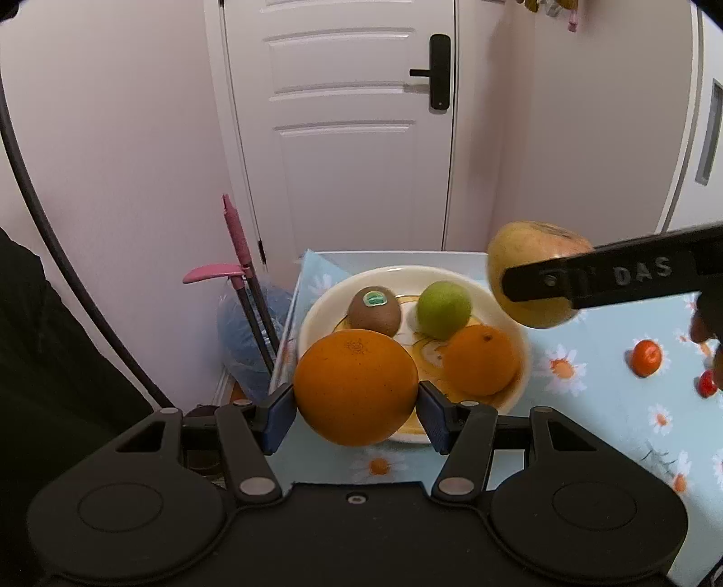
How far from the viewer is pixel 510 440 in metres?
0.090

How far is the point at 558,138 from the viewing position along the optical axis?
0.669 meters

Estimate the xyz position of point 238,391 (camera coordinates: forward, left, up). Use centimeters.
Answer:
(117.4, 44.2, -29.1)

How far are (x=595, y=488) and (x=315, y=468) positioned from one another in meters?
0.214

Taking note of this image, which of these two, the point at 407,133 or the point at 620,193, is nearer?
the point at 620,193

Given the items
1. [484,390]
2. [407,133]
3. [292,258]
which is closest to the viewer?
[484,390]

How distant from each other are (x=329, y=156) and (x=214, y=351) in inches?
31.62

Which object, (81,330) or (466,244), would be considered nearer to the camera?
(81,330)

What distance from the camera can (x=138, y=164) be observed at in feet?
2.039

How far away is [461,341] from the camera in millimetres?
254

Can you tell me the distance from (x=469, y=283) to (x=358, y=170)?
3.156ft

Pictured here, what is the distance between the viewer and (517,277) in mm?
149

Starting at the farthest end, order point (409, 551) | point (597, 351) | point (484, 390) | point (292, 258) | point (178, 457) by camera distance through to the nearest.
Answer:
point (292, 258)
point (597, 351)
point (484, 390)
point (178, 457)
point (409, 551)

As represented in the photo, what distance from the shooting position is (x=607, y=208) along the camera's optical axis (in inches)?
20.74

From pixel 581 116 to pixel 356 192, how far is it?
851mm

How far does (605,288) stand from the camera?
9.1cm

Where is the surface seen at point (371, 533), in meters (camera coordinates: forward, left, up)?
(0.049, -0.002, -0.038)

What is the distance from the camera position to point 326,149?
1.104 m

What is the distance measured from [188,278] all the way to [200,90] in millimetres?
788

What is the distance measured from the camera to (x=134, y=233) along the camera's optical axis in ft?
2.128

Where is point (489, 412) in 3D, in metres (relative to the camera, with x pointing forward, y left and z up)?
(0.095, -0.040, -0.030)

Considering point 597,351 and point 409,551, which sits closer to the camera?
point 409,551

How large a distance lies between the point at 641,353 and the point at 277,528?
0.380 m
